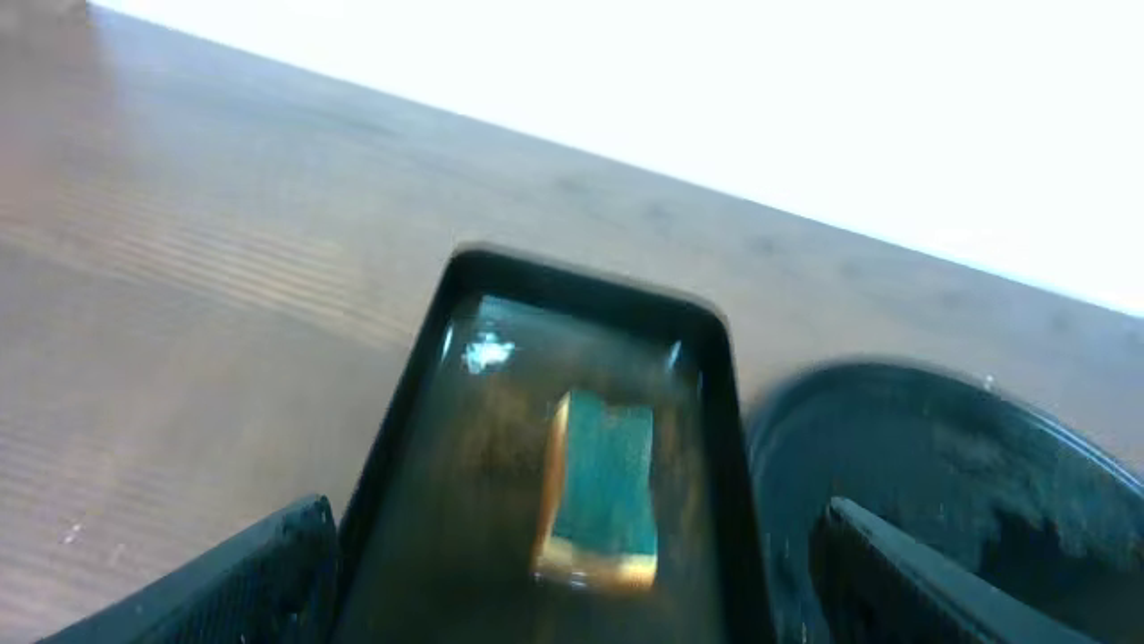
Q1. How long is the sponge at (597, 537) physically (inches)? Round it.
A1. 4 in.

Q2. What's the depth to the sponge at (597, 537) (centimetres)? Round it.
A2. 26 cm.

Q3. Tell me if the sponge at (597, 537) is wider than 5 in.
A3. Nope.

